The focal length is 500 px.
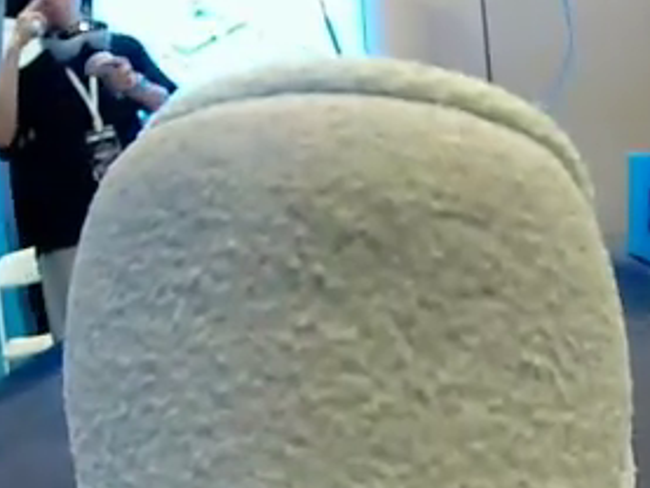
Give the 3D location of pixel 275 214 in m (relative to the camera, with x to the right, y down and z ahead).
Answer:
(-0.005, -0.003, 0.049)

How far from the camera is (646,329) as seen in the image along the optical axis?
1.018 feet

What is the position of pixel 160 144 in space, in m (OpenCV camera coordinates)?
(-0.019, -0.012, 0.056)

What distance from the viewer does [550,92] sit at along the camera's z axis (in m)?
1.648

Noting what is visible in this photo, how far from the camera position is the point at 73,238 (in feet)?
3.669

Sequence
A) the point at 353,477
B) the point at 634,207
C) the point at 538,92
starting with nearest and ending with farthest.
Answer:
the point at 353,477, the point at 634,207, the point at 538,92

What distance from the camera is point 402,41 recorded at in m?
1.894

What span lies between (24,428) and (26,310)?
2.156 metres

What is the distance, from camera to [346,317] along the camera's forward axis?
46 mm

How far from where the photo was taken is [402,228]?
1.88 inches

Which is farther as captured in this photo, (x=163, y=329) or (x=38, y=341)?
(x=38, y=341)

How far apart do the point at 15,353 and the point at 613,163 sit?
2.367m

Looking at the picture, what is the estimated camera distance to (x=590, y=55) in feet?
5.086

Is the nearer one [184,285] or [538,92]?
[184,285]

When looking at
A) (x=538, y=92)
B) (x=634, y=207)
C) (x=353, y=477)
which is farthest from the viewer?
(x=538, y=92)

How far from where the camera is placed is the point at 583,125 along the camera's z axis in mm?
1606

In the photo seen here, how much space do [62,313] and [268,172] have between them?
1.238m

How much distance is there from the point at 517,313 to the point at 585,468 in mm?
19

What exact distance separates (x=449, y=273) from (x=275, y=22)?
6.406 feet

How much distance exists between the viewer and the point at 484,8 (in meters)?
1.719

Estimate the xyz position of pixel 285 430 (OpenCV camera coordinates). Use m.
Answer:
(-0.004, 0.017, 0.044)

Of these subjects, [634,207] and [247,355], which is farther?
[634,207]
